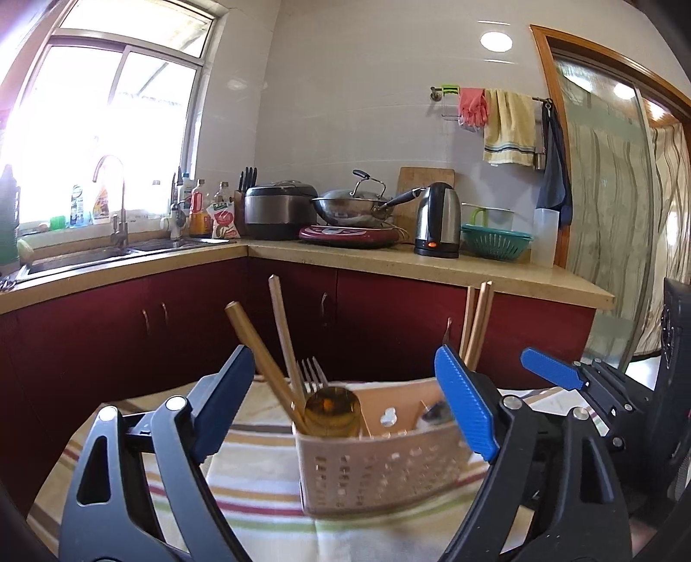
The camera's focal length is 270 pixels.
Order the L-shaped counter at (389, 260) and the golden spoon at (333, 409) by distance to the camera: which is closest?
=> The golden spoon
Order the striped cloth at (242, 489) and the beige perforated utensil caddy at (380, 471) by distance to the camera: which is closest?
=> The beige perforated utensil caddy
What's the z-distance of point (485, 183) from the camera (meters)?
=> 0.998 m
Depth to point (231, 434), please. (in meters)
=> 0.302 m
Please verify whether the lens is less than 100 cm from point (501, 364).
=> Yes
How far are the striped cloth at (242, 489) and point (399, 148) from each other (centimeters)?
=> 131.1 cm
